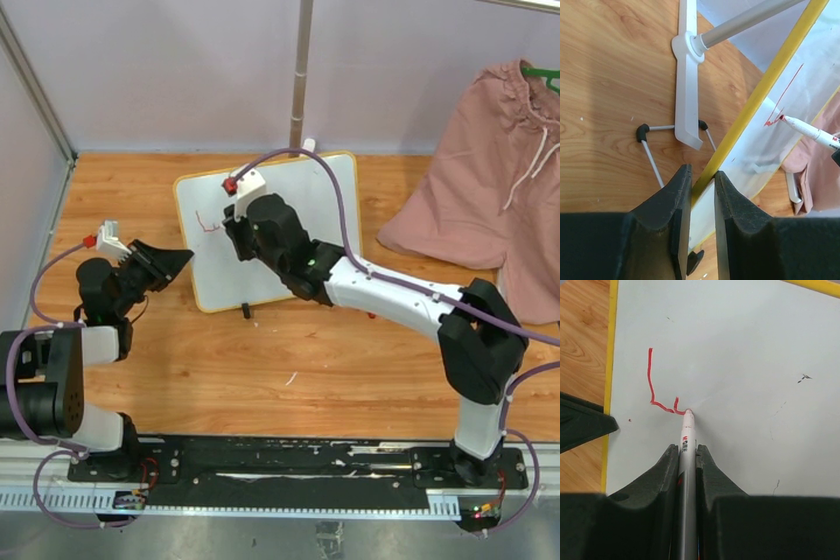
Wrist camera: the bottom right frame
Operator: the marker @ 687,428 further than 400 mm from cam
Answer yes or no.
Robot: no
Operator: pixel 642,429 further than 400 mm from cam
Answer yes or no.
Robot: no
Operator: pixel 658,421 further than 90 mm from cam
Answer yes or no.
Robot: yes
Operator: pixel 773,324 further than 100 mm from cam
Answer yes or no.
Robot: yes
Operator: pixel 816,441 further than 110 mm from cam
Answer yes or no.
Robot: yes
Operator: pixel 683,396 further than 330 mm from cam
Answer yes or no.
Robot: no
